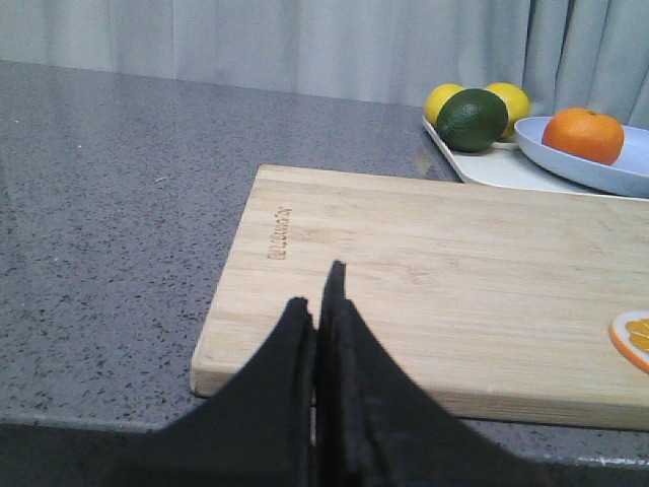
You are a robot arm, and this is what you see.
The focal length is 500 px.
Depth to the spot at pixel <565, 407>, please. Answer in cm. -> 20.2
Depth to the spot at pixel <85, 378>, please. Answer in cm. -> 20.3
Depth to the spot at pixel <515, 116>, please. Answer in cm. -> 58.9
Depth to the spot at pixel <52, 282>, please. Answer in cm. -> 26.1
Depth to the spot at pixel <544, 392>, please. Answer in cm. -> 20.3
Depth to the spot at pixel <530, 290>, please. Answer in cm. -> 27.2
